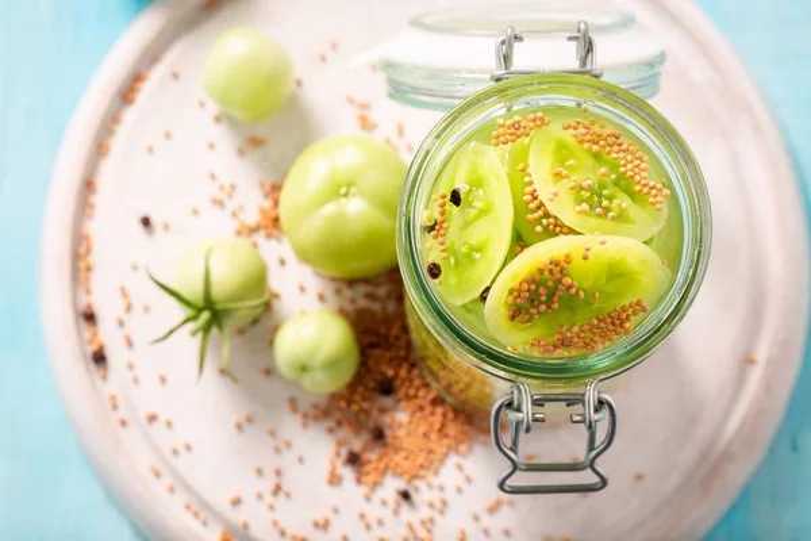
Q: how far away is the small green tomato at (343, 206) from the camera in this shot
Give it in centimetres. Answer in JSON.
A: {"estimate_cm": 46.4}
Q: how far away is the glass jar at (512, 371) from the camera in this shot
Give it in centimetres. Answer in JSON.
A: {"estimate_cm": 38.3}
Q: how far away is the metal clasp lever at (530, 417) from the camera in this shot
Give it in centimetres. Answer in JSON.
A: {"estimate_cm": 38.8}
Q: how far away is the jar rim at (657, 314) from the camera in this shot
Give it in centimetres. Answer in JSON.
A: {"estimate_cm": 38.0}
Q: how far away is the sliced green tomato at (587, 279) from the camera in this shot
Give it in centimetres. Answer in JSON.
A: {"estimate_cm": 36.3}
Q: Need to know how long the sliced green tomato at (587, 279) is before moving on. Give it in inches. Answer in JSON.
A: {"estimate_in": 2.2}
